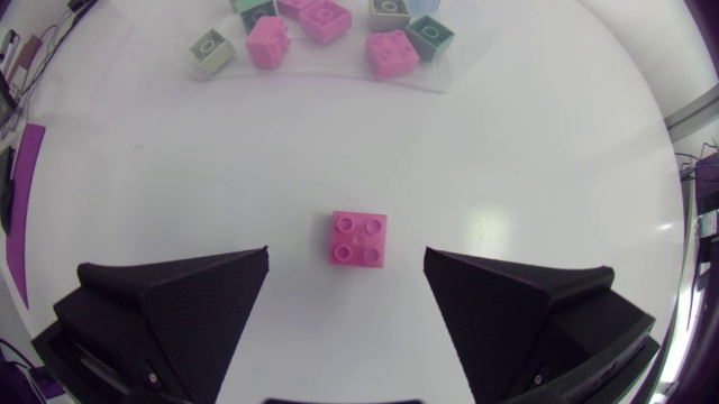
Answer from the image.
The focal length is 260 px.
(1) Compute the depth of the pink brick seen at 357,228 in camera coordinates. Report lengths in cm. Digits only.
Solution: 14.4
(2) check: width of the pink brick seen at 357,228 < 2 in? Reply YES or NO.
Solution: YES
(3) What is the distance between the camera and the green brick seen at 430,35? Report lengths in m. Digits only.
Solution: 0.170
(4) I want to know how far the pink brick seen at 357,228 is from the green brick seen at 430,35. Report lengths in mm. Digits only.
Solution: 159
